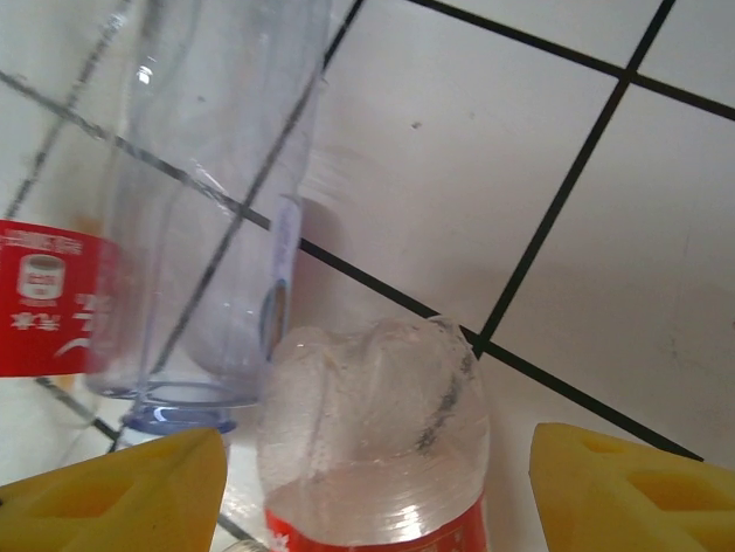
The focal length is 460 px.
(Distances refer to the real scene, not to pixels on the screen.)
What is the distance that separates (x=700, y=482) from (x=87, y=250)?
0.168 m

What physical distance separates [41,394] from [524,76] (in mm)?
222

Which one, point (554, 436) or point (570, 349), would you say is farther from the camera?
point (570, 349)

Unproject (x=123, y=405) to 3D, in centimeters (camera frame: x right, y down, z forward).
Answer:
(-9.4, 5.0, 17.6)

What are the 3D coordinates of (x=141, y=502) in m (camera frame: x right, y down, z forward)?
(-0.031, 0.031, 0.063)

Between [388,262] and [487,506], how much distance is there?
0.279 ft

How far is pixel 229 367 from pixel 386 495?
0.089 meters

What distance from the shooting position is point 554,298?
0.148 meters

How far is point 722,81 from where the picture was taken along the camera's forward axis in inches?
5.69

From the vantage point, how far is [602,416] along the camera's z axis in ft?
0.461

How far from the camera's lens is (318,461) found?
0.108 metres

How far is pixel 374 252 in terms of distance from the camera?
163 mm

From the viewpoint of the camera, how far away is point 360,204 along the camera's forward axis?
0.166 m

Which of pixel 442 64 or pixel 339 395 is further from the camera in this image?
pixel 442 64

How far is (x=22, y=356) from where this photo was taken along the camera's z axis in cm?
13.3

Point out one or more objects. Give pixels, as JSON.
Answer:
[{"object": "red label", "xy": [385, 544]}]

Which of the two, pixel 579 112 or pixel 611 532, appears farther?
pixel 579 112

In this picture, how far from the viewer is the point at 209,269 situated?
176 millimetres
